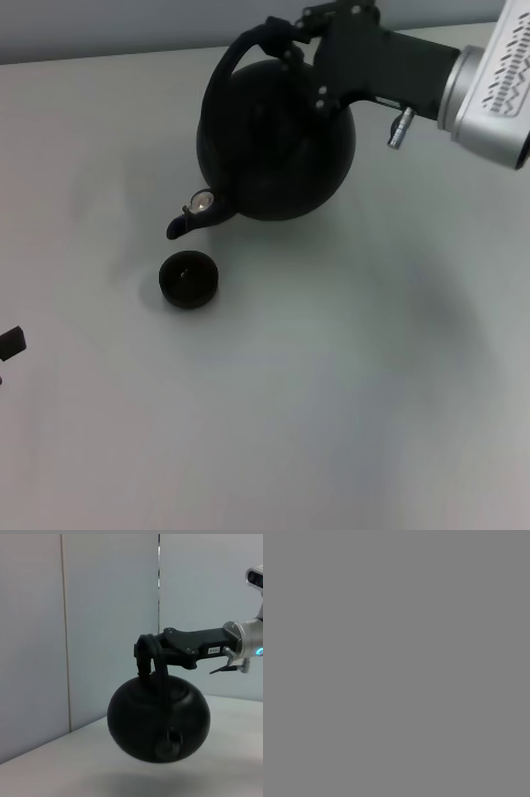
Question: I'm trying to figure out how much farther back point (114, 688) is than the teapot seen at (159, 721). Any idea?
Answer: Roughly 16.3 in.

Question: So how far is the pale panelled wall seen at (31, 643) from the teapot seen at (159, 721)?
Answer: Roughly 11.6 in.

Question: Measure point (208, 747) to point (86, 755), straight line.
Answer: Roughly 8.3 in.

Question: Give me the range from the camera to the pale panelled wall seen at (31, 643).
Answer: Roughly 22.2 in.

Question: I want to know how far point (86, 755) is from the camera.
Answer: Roughly 22.0 in.

